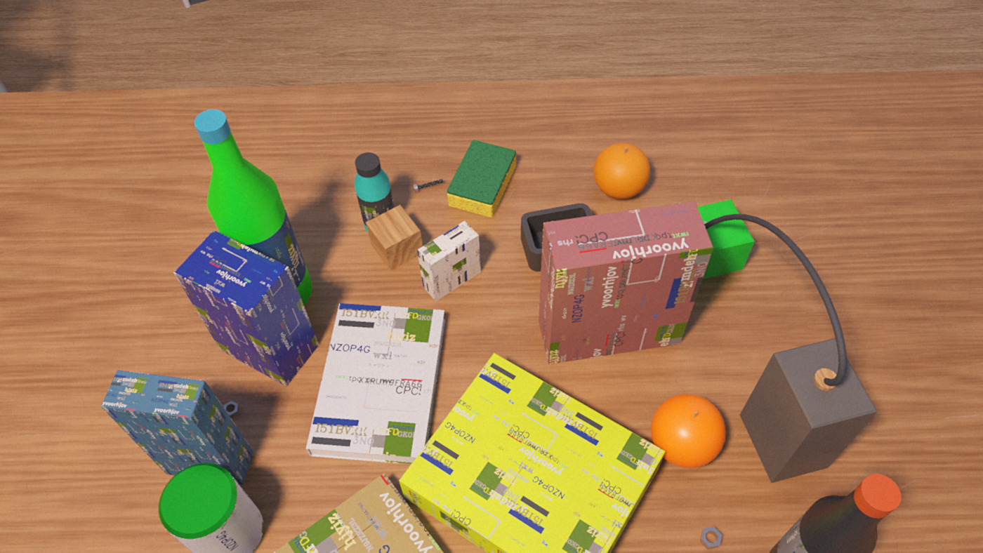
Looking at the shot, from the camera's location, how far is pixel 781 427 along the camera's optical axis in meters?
0.831

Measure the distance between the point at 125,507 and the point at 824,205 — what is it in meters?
0.934

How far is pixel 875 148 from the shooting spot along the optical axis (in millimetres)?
1156

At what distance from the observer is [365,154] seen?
1.002 meters

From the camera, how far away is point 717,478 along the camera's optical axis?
0.894 meters

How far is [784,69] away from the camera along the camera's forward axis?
2257mm

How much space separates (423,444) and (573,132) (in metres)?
0.520

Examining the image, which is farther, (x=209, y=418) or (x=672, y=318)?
(x=672, y=318)

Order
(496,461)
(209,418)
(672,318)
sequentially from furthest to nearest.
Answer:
(672,318)
(496,461)
(209,418)

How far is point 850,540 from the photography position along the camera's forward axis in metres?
0.691

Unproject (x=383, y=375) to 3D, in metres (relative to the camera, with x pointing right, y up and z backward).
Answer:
(-0.125, -0.114, -0.947)

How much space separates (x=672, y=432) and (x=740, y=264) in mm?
278

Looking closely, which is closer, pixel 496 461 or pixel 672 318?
pixel 496 461

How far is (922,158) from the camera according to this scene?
3.754ft

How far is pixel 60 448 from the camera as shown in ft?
3.047

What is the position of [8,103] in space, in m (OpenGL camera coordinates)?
(-0.729, 0.261, -1.241)

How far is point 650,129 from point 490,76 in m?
1.153
